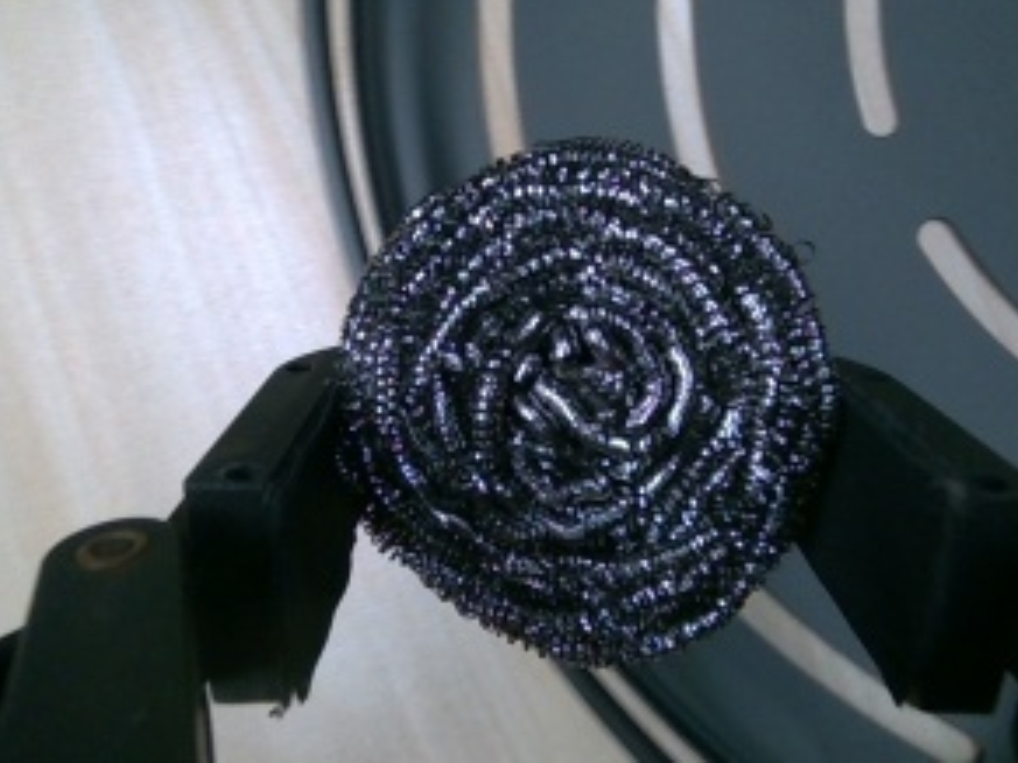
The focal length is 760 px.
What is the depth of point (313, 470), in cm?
7.2
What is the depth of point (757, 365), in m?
0.070
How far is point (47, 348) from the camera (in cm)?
18.5
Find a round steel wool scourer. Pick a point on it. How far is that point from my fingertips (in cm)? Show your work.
Where the fingertips would meet: pixel (558, 401), depth ≈ 11.2 cm
Round steel wool scourer: pixel (589, 393), depth ≈ 6.9 cm
Forward = object depth − fingertip depth = 6.9 − 11.2 = -4.3 cm
Right of the fingertips ≈ -0.1 cm
Down from the fingertips ≈ -0.4 cm
Total distance = √(forward² + right² + down²) = √((-4.3)² + (-0.1)² + (-0.4)²) = 4.3 cm
